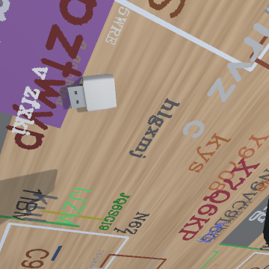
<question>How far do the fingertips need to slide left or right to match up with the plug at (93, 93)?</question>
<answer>22 millimetres left</answer>
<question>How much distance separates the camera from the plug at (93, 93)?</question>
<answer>160 millimetres</answer>
